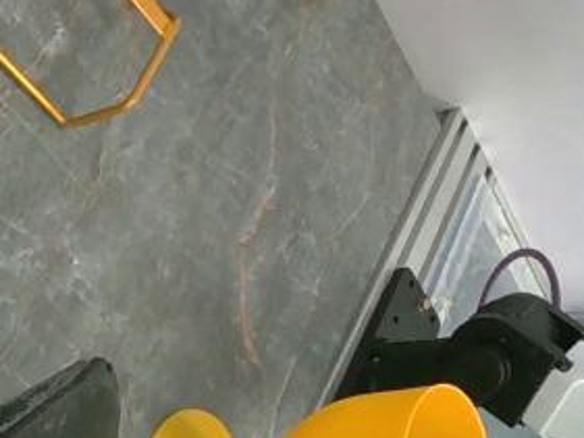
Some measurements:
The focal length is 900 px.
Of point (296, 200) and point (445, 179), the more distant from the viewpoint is point (445, 179).
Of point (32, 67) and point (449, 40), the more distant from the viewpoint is point (449, 40).
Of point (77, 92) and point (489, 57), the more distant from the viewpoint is point (489, 57).
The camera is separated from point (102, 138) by 50 centimetres.
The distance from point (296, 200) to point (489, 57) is 28 centimetres.
